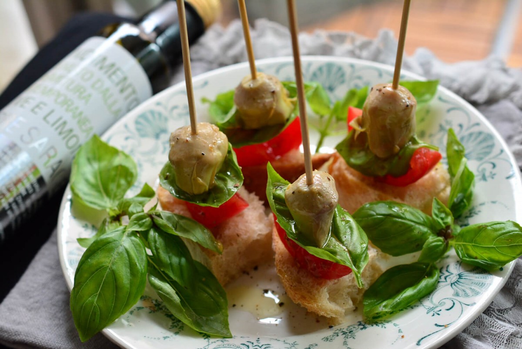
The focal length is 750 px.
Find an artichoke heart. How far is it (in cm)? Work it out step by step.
Location: (313, 206)
Edges: (313, 171), (316, 246)
Size in pixels = √((316 − 313)² + (246 − 171)²) = 75 px
Real size ≈ 3.4 cm
Distance = focal length × real size ÷ size in pixels = 750 × 3.4 ÷ 75 = 34.0 cm
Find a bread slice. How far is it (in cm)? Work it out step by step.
Location: (379, 191)
Edges: (322, 169), (448, 193)
Size in pixels = √((448 − 322)² + (193 − 169)²) = 128 px
Real size ≈ 7.0 cm
Distance = focal length × real size ÷ size in pixels = 750 × 7.0 ÷ 128 = 41.0 cm
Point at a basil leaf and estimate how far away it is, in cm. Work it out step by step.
Location: (340, 231)
Edges: (266, 189), (366, 263)
Size in pixels = √((366 − 266)² + (263 − 189)²) = 124 px
Real size ≈ 5.8 cm
Distance = focal length × real size ÷ size in pixels = 750 × 5.8 ÷ 124 = 35.1 cm
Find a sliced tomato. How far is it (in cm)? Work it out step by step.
Location: (311, 259)
Edges: (274, 223), (342, 276)
Size in pixels = √((342 − 274)² + (276 − 223)²) = 86 px
Real size ≈ 4.2 cm
Distance = focal length × real size ÷ size in pixels = 750 × 4.2 ÷ 86 = 36.6 cm
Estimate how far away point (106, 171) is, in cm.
42.3
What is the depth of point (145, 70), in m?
0.509
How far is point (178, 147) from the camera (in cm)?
36.7
